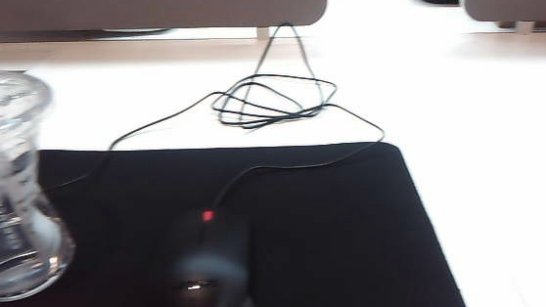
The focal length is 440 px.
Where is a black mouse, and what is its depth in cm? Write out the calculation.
Location: (201, 272)
Opposite edges: (154, 274), (248, 274)
Size in the image = 248 - 154 = 94 px
Physical size ≈ 5.4 cm
Depth = focal length · physical size / size in the image = 440 · 5.4 / 94 = 25.3 cm
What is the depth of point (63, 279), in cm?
29.0
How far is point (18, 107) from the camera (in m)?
0.234
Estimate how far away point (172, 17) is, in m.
0.692
